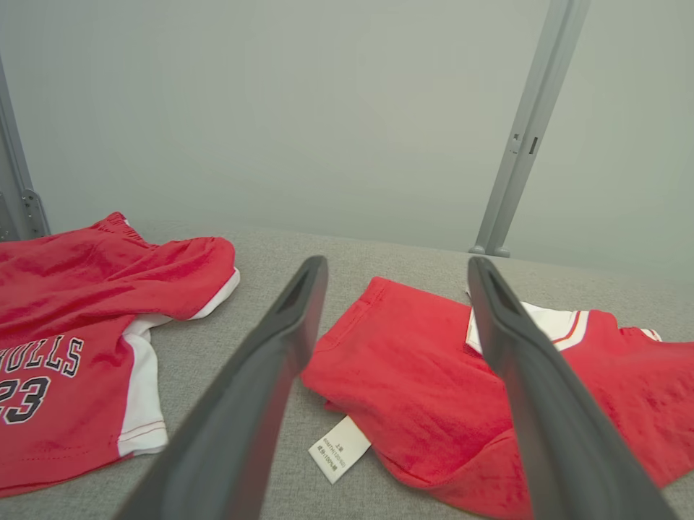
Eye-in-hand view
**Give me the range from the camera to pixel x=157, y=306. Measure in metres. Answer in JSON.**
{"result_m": 0.290}

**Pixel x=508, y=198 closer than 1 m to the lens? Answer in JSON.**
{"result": true}

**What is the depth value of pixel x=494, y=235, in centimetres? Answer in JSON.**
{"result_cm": 80.5}

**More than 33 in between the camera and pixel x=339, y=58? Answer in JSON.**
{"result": false}

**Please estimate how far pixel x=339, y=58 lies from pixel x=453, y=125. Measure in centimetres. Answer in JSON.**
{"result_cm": 25.3}

